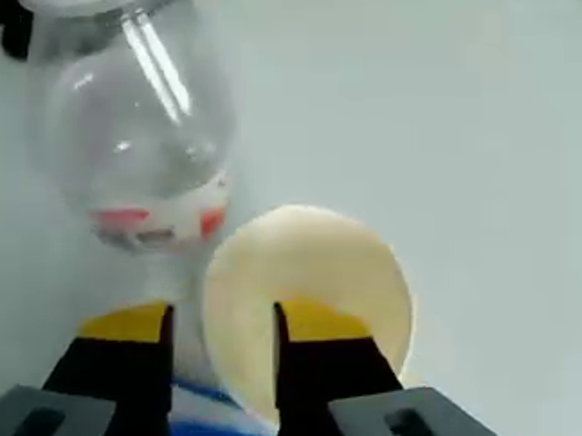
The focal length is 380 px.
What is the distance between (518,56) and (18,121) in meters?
0.450

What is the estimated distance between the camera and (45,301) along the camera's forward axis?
16.8 centimetres

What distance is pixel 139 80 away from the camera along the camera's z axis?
70 mm

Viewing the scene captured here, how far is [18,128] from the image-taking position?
0.656 ft

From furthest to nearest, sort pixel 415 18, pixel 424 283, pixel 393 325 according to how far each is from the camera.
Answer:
pixel 415 18 → pixel 424 283 → pixel 393 325

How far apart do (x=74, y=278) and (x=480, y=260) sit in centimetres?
23.5

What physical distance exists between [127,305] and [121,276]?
0.053 feet

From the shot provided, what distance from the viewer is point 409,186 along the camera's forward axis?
23.5 centimetres

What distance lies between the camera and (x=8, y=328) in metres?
0.156

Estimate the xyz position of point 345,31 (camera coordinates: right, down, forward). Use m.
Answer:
(0.049, -0.148, 0.284)

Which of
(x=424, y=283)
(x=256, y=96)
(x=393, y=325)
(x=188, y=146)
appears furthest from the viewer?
(x=256, y=96)

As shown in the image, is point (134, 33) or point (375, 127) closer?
point (134, 33)

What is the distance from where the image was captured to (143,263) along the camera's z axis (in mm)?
188

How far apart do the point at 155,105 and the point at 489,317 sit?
0.221 m

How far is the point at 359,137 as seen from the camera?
243 millimetres

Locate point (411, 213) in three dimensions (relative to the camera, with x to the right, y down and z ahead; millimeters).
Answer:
(74, 0, 228)

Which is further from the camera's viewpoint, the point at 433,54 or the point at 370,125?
the point at 433,54

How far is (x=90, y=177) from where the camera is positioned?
8.4 centimetres

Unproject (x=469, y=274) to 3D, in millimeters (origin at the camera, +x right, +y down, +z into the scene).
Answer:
(111, 39, 218)

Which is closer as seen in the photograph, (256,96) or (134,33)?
(134,33)

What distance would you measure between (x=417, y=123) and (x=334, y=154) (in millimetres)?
72

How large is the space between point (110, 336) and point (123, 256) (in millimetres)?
114

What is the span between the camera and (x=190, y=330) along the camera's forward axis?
18.0cm
